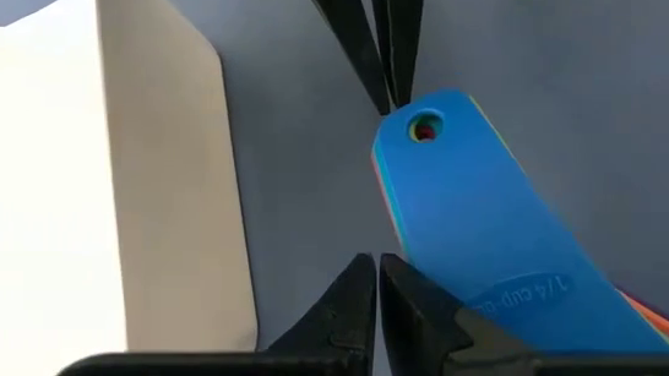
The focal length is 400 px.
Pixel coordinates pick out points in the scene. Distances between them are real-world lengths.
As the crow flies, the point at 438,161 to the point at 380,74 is 3.9cm.
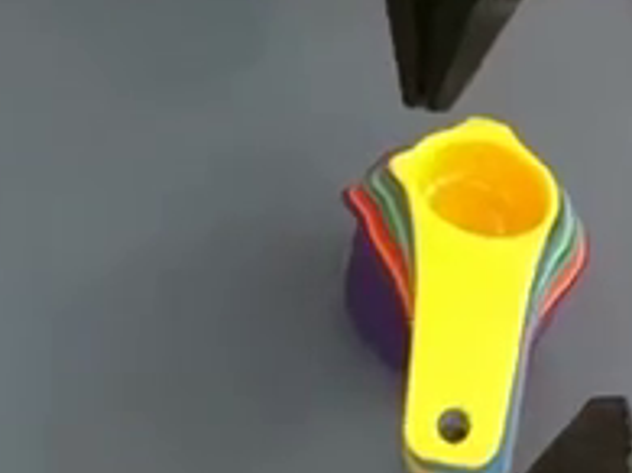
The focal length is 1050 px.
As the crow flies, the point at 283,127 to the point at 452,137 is 12.2cm.
